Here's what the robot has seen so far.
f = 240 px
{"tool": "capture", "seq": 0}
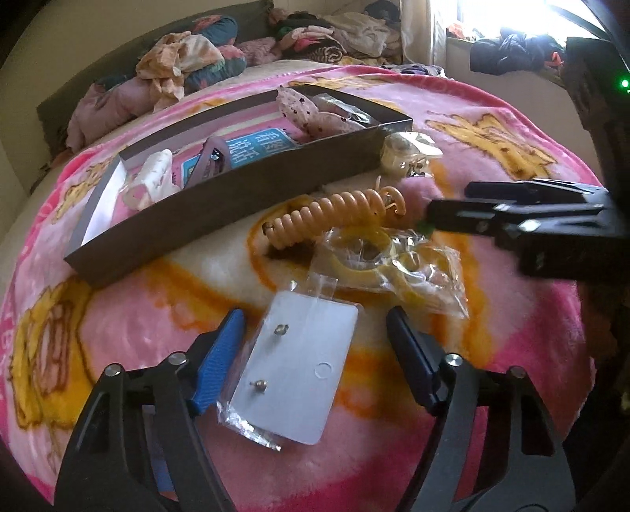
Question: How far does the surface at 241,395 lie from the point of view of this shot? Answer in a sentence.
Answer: Judging by eye, the surface at 241,395 is 8 cm from the camera.

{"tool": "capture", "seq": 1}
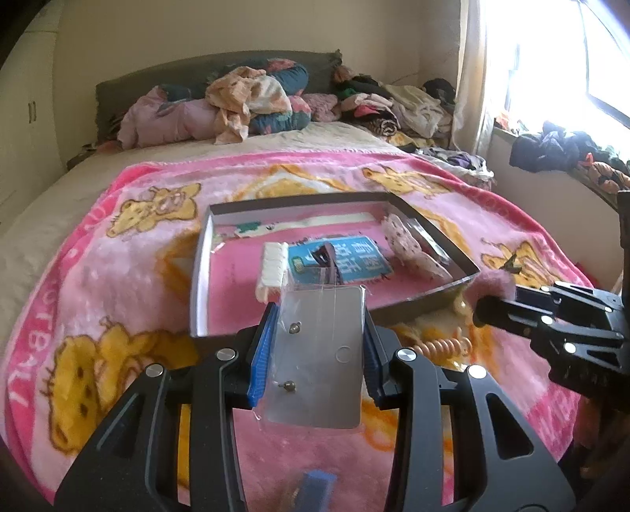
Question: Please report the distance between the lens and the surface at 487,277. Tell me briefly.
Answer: The depth at the surface at 487,277 is 12 cm.

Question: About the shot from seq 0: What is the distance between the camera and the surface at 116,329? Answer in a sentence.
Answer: The range from the camera to the surface at 116,329 is 11 cm.

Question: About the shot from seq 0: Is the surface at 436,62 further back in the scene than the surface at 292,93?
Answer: Yes

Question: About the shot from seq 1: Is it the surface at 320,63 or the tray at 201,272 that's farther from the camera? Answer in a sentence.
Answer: Between the tray at 201,272 and the surface at 320,63, the one that lies farther from the camera is the surface at 320,63.

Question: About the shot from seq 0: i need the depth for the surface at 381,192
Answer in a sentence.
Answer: In camera coordinates, the surface at 381,192 has a depth of 13 cm.

